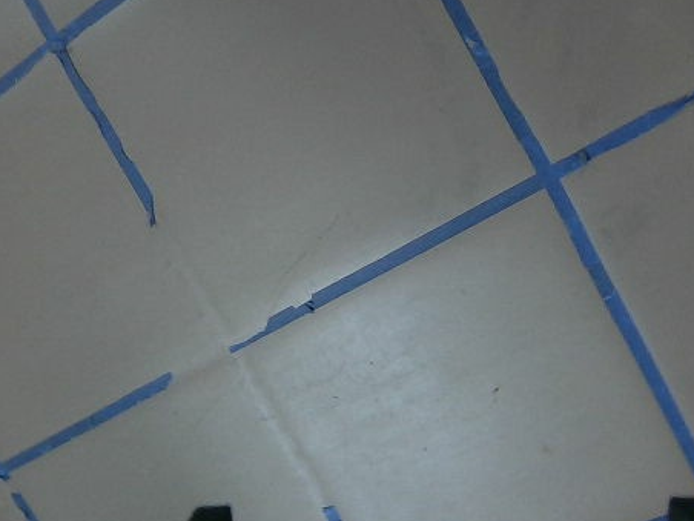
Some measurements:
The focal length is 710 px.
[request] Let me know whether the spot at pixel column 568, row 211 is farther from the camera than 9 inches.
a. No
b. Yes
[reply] b
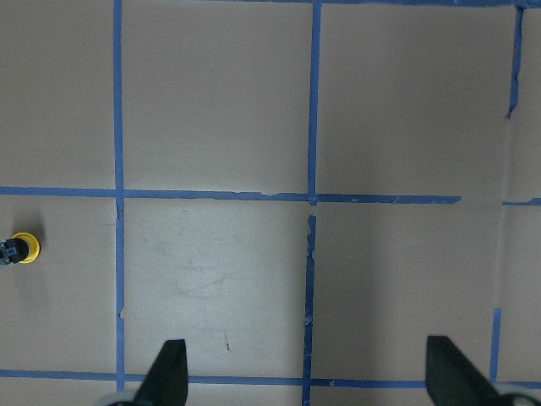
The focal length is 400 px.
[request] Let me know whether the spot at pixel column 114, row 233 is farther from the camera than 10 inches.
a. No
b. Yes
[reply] b
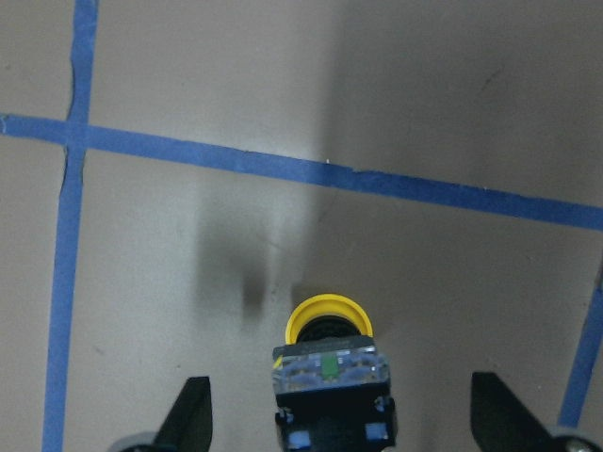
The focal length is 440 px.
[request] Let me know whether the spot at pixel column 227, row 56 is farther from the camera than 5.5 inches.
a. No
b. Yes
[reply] b
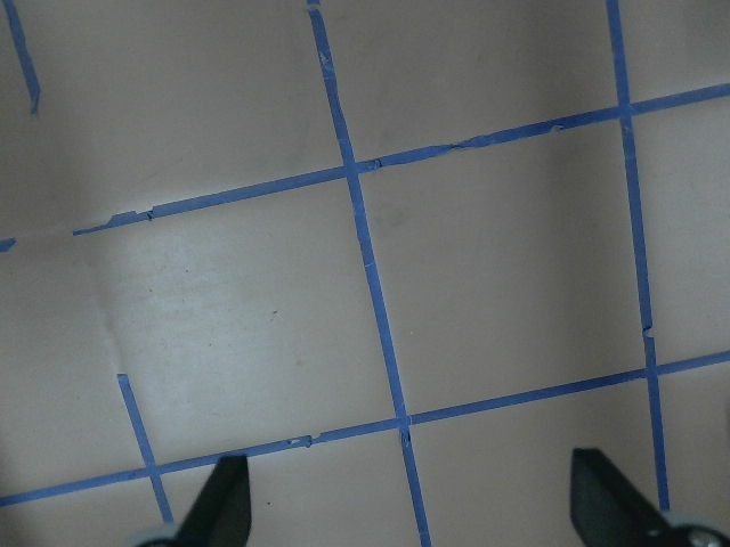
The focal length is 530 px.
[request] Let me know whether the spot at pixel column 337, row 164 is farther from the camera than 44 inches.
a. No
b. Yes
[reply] a
